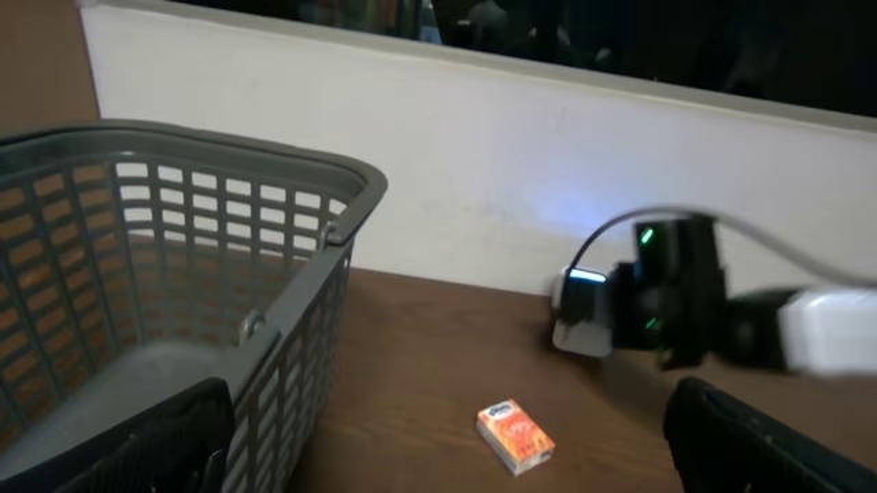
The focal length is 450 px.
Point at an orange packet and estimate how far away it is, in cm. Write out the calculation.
Position in the image: (513, 433)
Endpoints: (491, 406), (537, 463)
Span in pixels = sqrt((537 - 491)^2 + (463 - 406)^2) = 73 px
True span ≈ 7.7 cm
Distance from the camera = focal length * true span / span in pixels = 450 * 7.7 / 73 = 47.5 cm
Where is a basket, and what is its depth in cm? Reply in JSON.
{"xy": [178, 228], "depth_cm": 45.0}
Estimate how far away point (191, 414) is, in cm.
8.0
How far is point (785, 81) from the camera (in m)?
0.68
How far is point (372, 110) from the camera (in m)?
0.67
